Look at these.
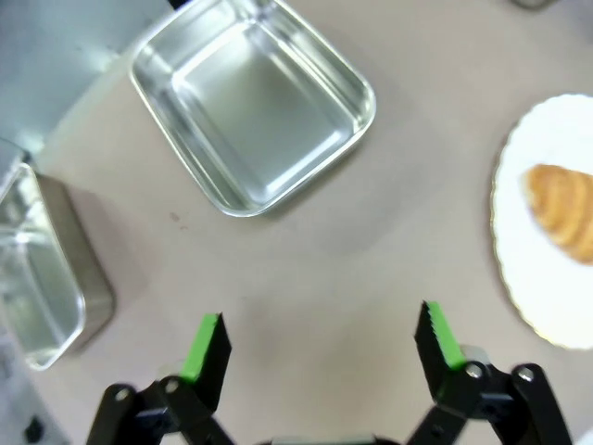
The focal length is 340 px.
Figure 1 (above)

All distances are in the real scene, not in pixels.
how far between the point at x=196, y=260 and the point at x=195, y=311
Estimated: 4.3 cm.
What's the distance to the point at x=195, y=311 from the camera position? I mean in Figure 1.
Approximately 26.8 cm.
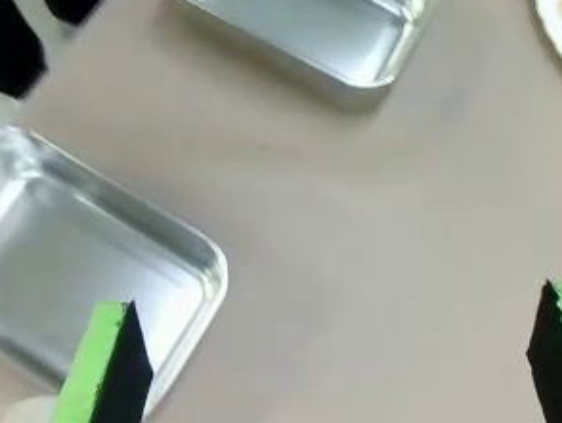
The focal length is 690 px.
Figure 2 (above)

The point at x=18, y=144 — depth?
Depth: 42.9 cm.
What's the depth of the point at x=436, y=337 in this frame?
Estimated at 45.8 cm.
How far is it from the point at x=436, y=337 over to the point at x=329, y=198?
12.2 cm or so.
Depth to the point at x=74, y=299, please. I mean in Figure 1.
Its depth is about 28.9 cm.
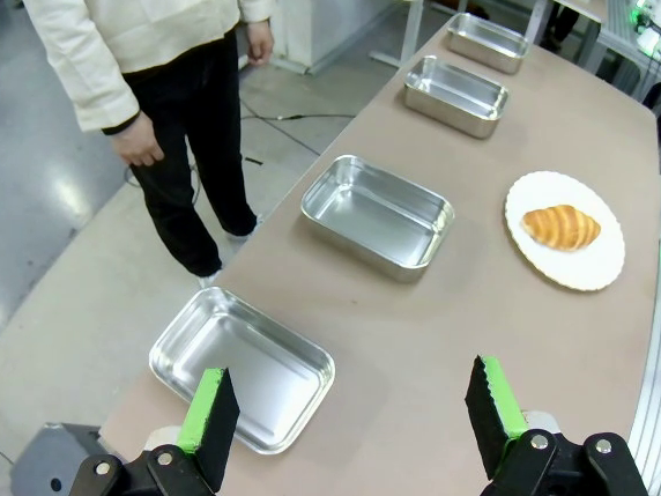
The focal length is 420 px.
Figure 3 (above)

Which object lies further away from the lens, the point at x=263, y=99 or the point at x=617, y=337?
The point at x=263, y=99, I'd say.
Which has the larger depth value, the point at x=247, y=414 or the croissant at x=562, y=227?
The croissant at x=562, y=227 is more distant.
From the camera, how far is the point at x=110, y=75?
About 60.0 cm from the camera.
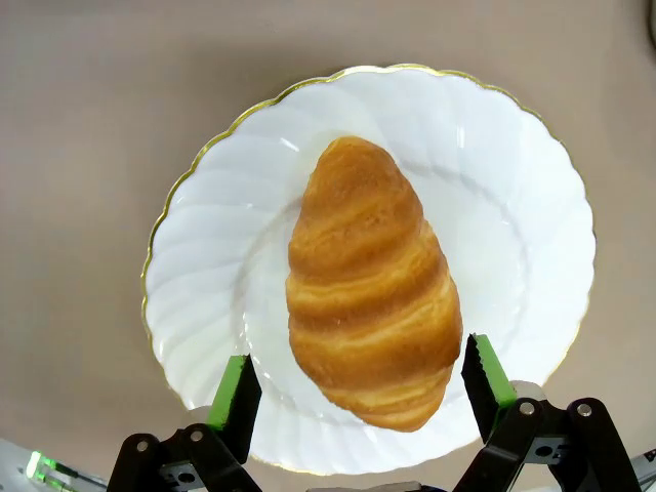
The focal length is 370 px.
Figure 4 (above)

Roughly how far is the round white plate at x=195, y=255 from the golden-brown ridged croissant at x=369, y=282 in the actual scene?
I'd say 7.0 cm.
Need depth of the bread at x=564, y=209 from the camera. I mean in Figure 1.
Depth: 19.1 cm.
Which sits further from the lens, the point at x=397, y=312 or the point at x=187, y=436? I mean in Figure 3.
It's the point at x=397, y=312.
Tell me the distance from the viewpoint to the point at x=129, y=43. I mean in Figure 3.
Roughly 63.4 cm.
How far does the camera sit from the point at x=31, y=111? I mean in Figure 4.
Somewhere near 11.9 cm.
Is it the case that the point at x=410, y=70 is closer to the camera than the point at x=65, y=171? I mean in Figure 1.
yes
